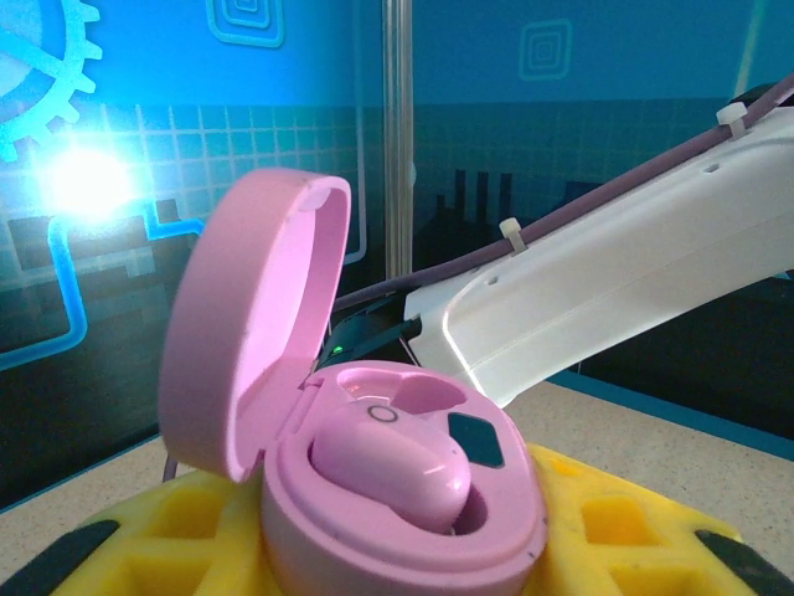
How far from the hinged lid at (257, 288) is the pink charging case at (227, 404), in metres? Answer: 0.013 meters
What is the maximum extent of the purple earbud, in metres? Answer: 0.020 meters
